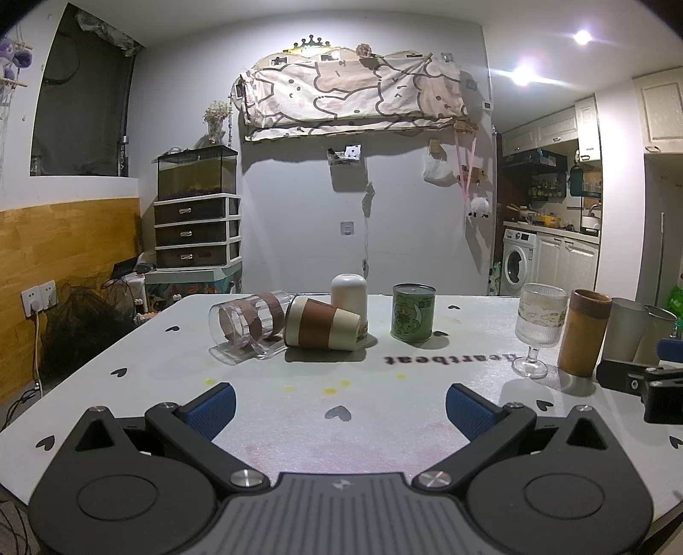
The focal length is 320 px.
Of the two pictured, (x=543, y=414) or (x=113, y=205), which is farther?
(x=113, y=205)

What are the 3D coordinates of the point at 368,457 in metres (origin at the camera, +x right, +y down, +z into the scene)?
(0.026, 0.133, 0.267)

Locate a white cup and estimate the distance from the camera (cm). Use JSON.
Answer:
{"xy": [349, 295], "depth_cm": 50.6}

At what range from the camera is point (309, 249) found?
4.389 ft

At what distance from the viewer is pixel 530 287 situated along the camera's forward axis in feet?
1.27

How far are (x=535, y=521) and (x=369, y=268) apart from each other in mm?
1334

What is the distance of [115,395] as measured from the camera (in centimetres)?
33.0

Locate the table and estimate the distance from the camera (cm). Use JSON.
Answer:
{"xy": [384, 427], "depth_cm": 30.9}

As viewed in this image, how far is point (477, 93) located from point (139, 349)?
1.53m

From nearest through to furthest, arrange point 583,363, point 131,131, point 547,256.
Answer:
point 583,363, point 131,131, point 547,256

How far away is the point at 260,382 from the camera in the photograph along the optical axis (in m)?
0.39

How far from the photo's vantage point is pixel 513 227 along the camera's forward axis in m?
2.81

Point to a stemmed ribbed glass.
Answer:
(539,331)

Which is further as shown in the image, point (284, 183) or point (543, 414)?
point (284, 183)

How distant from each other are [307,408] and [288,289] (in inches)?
42.64

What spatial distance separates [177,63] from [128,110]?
1.139ft

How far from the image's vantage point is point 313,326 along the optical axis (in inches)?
17.77

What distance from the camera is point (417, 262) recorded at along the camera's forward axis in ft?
4.38

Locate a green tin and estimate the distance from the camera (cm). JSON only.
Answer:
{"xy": [413, 313], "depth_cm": 49.8}

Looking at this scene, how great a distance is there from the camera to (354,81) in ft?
3.53

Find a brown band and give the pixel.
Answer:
[246, 327]

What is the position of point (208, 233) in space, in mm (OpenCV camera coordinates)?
(-498, -294, 1112)

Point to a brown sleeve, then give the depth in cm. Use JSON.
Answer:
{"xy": [322, 328], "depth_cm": 45.2}
